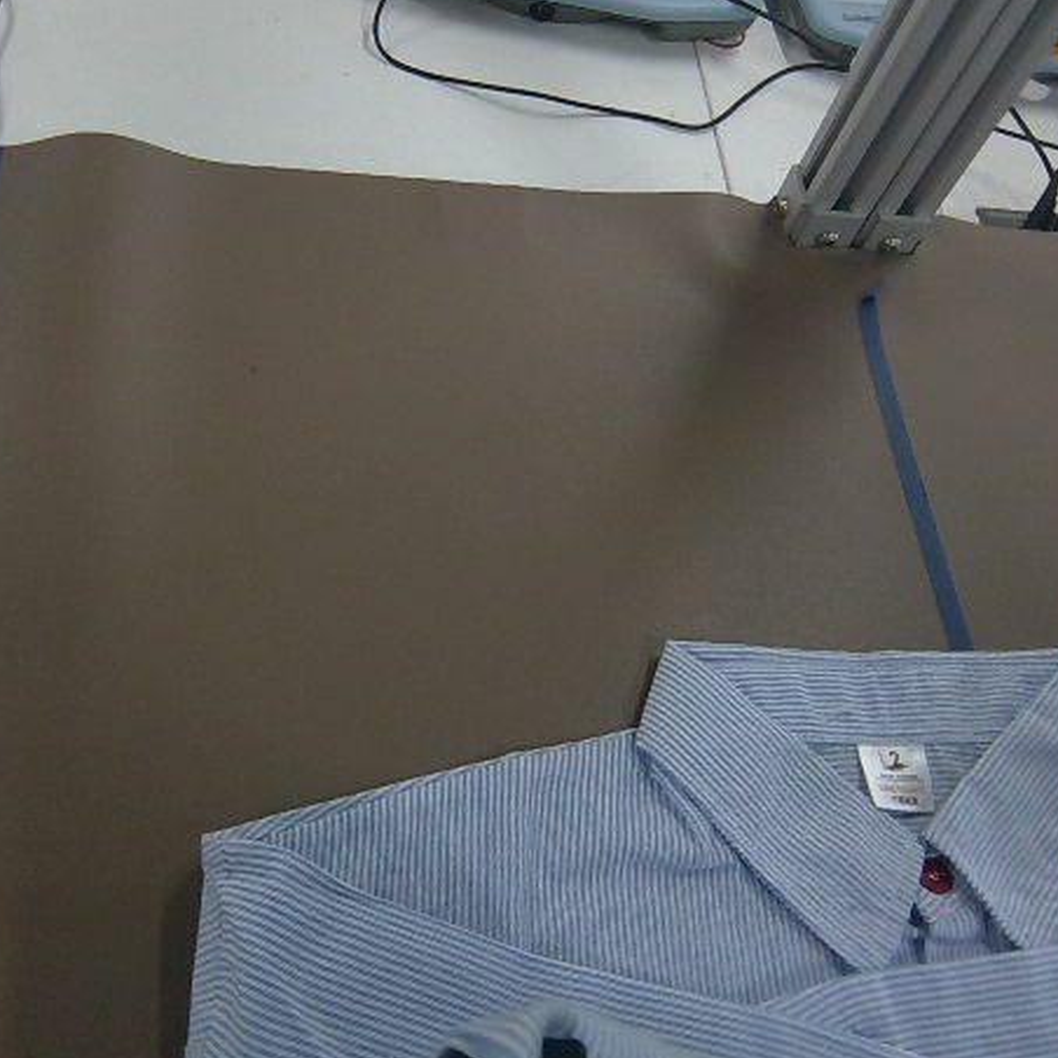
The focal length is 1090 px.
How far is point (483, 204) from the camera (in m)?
0.508
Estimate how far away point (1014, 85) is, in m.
0.445
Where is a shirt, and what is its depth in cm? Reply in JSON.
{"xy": [675, 869], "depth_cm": 36.1}
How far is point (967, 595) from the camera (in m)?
0.437
